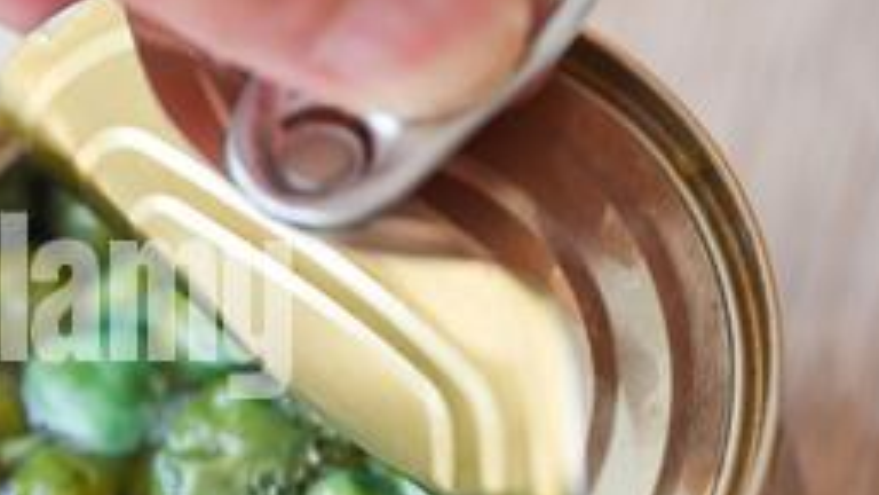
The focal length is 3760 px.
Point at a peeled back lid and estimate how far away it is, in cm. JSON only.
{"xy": [451, 293], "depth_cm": 24.6}
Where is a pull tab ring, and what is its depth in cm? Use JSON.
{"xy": [379, 142], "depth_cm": 23.8}
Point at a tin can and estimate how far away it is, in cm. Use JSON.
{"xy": [654, 452], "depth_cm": 24.2}
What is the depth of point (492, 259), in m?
0.246
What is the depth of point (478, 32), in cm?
22.4
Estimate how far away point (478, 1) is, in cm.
22.3
